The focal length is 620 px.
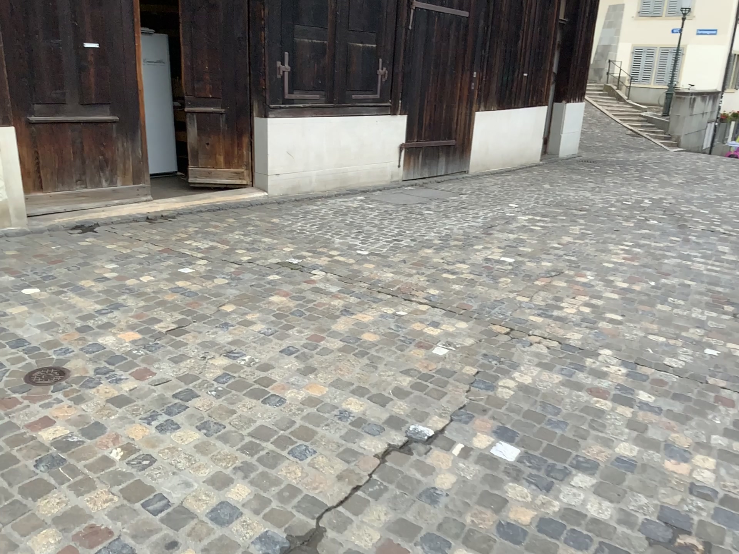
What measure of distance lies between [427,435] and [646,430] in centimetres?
92

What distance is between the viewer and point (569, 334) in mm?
3477

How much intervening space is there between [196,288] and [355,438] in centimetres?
186

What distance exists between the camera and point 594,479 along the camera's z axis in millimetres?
2238

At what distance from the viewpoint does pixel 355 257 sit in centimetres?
474

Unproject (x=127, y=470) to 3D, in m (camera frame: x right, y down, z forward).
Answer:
(-0.82, 0.67, 2.15)

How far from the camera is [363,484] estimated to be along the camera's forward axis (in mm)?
2156

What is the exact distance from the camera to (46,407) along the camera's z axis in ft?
8.16

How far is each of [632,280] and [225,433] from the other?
10.9 ft

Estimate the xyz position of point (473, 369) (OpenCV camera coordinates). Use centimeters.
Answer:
(53, 45, 301)

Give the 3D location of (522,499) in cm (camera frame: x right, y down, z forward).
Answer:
(54, 76, 212)

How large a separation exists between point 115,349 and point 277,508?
4.63ft

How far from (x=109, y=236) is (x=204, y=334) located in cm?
209

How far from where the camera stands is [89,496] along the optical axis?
79.6 inches

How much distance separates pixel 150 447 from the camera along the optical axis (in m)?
2.29

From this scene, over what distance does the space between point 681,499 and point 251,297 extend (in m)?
2.50

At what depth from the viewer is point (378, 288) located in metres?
4.07

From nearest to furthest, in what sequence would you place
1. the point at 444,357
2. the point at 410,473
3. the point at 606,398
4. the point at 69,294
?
1. the point at 410,473
2. the point at 606,398
3. the point at 444,357
4. the point at 69,294

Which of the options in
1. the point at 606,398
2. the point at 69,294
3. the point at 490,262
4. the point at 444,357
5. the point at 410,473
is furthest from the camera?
the point at 490,262

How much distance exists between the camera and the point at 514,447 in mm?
2402

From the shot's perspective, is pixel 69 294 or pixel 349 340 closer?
pixel 349 340

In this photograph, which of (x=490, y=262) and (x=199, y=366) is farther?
(x=490, y=262)

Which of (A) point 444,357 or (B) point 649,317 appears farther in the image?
(B) point 649,317
